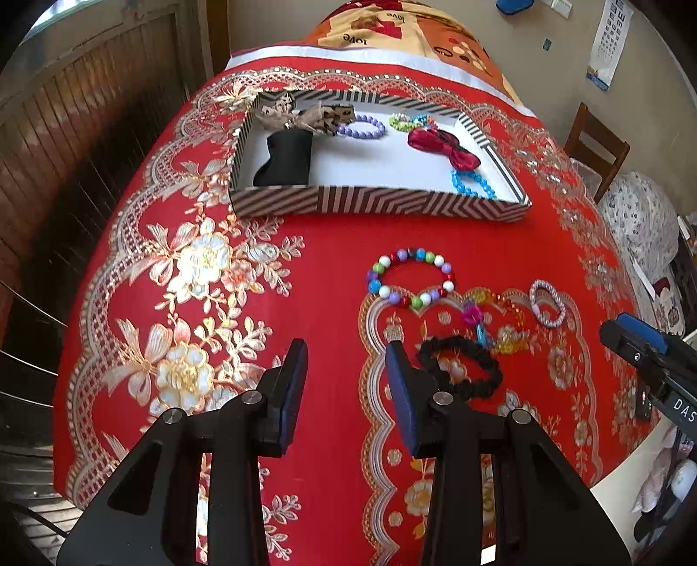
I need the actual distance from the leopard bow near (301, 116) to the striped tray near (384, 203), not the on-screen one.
14.9 cm.
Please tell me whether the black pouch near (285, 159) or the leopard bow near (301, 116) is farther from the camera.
The leopard bow.
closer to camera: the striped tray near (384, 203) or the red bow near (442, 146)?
The striped tray.
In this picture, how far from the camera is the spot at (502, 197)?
29.7 cm.
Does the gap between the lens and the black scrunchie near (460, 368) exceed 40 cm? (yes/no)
No.
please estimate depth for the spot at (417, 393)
8.3 cm.
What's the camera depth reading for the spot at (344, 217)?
24.8 cm.
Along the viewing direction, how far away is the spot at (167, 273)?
20.0 cm.
